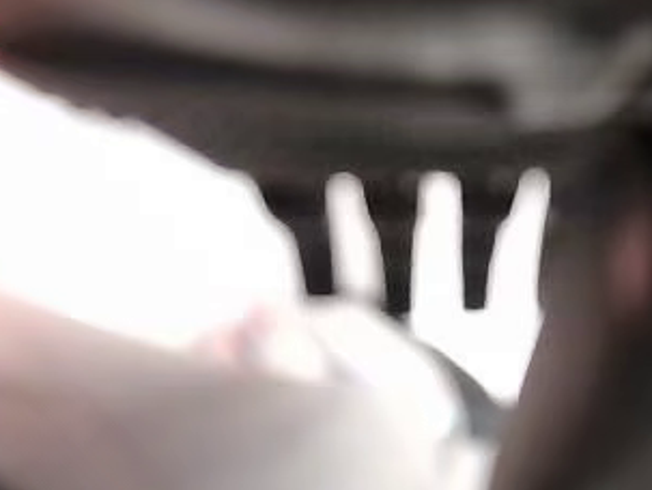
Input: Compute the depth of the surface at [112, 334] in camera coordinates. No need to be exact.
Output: 0.11 metres.
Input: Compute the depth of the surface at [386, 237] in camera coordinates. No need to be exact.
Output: 0.14 metres.
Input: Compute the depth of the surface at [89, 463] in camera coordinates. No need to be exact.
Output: 0.09 metres.
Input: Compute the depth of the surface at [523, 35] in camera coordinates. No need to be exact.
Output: 0.05 metres.
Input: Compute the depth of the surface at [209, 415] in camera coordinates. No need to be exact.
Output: 0.10 metres.
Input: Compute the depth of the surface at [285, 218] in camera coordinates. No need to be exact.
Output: 0.12 metres.
